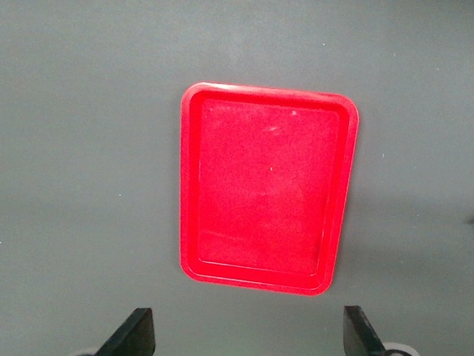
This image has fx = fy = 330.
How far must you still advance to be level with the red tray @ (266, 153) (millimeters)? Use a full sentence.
For the fingertips to be even with the red tray @ (266, 153), the arm must advance 371mm.

